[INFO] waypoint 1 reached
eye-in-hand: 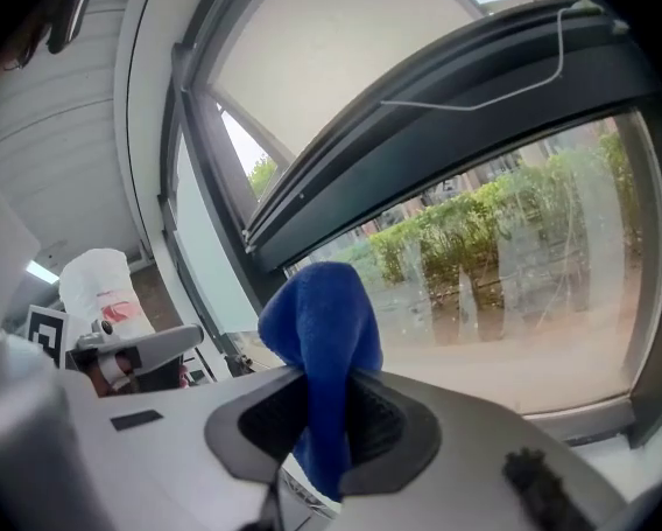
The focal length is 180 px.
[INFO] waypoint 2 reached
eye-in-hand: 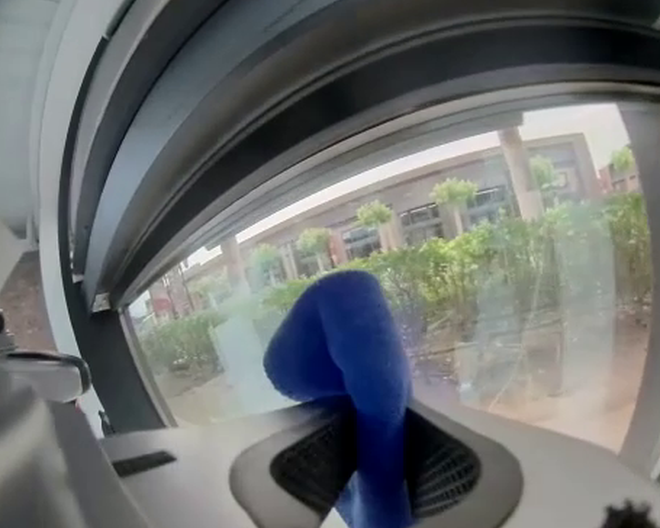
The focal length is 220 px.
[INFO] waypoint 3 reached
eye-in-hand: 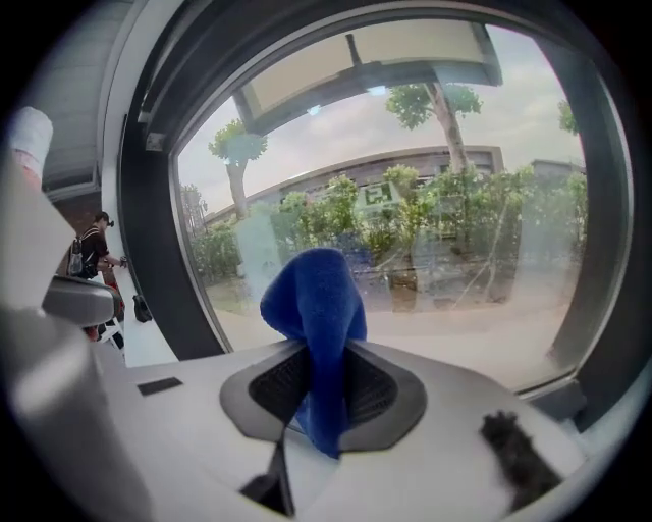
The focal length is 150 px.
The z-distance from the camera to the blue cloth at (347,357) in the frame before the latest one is 9 centimetres.
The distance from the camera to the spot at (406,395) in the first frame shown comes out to 6 centimetres.
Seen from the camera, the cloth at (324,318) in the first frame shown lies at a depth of 9 centimetres.
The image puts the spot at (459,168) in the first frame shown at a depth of 18 centimetres.
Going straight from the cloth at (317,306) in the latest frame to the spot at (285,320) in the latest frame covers 3 centimetres.
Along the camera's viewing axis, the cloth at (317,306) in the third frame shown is 10 centimetres out.
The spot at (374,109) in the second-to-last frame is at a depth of 9 centimetres.
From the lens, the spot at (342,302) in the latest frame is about 10 centimetres away.
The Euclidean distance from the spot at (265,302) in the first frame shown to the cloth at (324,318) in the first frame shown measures 43 centimetres.
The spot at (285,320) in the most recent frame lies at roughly 11 centimetres from the camera.
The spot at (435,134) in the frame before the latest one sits 12 centimetres from the camera.
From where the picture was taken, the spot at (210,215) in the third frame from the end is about 47 centimetres away.
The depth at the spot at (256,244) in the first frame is 43 centimetres.
